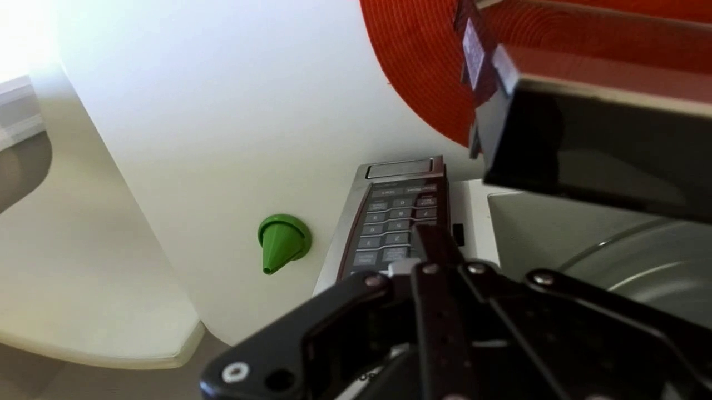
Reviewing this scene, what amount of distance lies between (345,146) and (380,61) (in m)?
0.10

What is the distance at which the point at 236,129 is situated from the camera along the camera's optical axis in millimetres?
460

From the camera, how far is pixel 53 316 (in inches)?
27.35

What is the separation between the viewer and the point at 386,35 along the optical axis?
37.8cm

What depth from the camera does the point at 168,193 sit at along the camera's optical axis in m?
0.53

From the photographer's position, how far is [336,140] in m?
0.45

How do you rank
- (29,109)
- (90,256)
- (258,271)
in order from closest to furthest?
(258,271)
(90,256)
(29,109)

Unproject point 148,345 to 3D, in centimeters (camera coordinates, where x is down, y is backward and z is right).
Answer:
(22.5, -64.5, -33.3)

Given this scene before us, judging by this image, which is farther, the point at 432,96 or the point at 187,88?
the point at 187,88

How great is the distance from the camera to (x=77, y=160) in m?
0.88

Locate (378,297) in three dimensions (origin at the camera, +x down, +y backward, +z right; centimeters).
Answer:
(2.7, -11.6, 0.6)

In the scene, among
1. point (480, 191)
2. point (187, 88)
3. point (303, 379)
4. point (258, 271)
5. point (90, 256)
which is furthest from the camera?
point (90, 256)

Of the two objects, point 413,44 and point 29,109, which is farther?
point 29,109

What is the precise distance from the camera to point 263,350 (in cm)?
9.2

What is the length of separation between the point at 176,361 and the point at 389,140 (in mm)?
484

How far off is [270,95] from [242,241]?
0.706ft

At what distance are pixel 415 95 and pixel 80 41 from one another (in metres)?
0.36

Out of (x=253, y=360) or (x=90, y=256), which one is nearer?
(x=253, y=360)

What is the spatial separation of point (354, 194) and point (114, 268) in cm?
59.1

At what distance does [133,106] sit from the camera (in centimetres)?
46.7

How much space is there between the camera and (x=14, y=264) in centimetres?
78.1

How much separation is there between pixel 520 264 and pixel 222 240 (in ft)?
1.24

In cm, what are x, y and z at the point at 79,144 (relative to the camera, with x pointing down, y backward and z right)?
(-12.3, -84.9, -58.1)
